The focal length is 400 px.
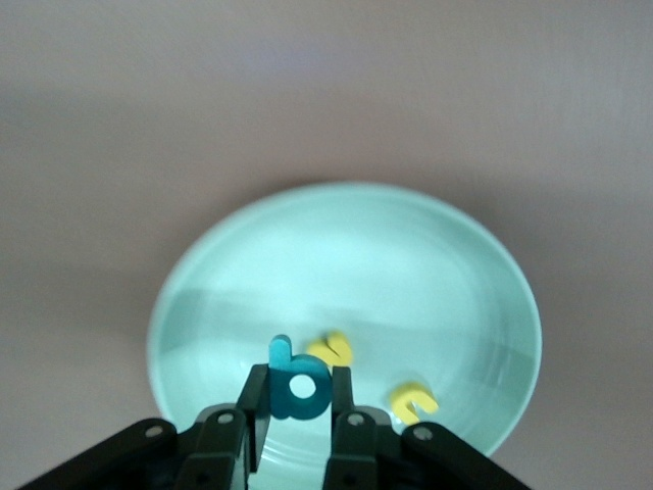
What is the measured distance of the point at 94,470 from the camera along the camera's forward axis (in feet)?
0.313

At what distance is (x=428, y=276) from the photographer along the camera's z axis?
20.9 cm

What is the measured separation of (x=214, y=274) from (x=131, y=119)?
0.273 feet

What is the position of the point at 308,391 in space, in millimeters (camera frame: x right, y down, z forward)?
(-8, 55, 150)

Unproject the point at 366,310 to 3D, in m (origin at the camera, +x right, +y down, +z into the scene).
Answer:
(0.021, 0.035, 0.217)

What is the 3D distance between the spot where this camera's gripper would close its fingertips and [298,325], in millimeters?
57

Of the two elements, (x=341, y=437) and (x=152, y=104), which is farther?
(x=152, y=104)

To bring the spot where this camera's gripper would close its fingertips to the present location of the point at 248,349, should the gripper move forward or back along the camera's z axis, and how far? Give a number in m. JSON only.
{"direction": "forward", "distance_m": 0.058}

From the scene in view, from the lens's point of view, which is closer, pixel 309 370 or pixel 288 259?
pixel 309 370

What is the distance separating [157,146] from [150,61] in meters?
0.038

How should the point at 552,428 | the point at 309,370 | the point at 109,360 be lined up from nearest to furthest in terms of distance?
1. the point at 309,370
2. the point at 109,360
3. the point at 552,428

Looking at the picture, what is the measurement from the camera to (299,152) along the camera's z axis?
192 mm

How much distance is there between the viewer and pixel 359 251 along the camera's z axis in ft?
0.671

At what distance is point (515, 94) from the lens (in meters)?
0.185

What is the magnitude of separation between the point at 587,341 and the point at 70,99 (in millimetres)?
305

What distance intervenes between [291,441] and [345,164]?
0.171 m

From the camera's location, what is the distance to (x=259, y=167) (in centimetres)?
19.4

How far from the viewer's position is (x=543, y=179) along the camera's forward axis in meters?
0.199

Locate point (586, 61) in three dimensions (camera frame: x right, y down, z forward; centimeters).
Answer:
(11.9, -8.5, 18.1)

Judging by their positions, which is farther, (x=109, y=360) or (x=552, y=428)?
(x=552, y=428)

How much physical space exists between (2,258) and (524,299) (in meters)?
0.270

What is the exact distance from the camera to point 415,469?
103 millimetres

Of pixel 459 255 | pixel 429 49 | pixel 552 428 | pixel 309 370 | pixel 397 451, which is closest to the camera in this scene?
pixel 397 451

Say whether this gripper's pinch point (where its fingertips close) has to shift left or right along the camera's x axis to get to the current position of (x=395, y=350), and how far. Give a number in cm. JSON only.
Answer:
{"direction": "right", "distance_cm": 4.9}

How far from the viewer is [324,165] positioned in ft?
0.639

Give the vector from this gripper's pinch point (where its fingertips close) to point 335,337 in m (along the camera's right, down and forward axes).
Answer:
(0.014, -0.009, 0.056)

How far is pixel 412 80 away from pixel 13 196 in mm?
204
